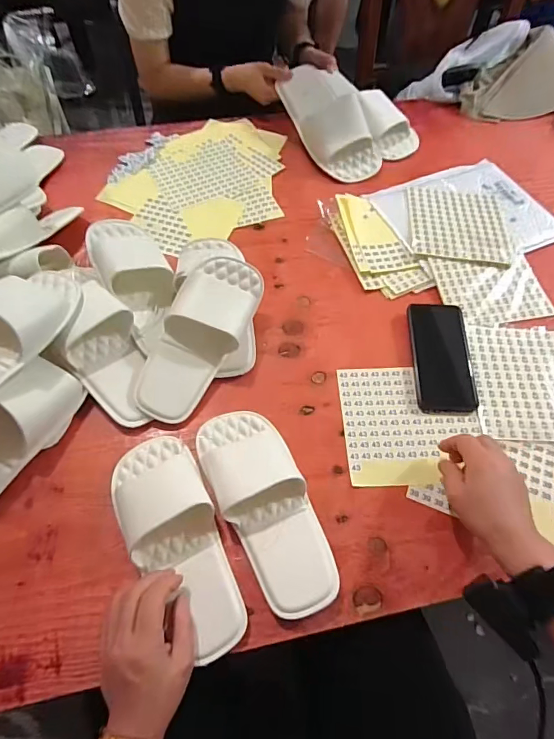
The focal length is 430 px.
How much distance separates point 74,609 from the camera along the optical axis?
423 millimetres

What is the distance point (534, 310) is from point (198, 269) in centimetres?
48.6

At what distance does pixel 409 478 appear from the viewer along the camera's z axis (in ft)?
1.664

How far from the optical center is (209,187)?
0.767 m

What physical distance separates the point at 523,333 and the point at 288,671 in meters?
0.533

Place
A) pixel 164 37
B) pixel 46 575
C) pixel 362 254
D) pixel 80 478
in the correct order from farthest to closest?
1. pixel 164 37
2. pixel 362 254
3. pixel 80 478
4. pixel 46 575

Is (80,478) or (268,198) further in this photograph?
(268,198)

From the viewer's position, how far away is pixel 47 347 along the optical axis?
498 millimetres

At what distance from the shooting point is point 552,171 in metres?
0.813

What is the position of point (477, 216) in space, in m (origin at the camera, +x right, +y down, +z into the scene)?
(0.330, -0.252, 0.716)

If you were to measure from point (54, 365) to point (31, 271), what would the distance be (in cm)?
15.0

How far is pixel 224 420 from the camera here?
524 millimetres

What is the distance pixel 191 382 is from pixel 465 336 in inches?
14.76

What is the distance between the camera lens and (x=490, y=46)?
0.905 meters

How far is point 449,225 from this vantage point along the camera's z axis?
27.64 inches

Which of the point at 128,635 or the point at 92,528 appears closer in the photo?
the point at 128,635

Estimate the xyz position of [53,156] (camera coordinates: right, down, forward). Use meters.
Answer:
(-0.407, -0.386, 0.784)

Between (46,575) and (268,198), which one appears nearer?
(46,575)

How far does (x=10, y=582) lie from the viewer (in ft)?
1.434

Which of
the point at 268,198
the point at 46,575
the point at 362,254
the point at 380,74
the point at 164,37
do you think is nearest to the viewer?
the point at 46,575

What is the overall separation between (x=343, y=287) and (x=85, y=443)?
41.2 centimetres

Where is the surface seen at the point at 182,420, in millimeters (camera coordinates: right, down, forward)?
(-116, 63, 529)

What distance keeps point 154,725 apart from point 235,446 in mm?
258
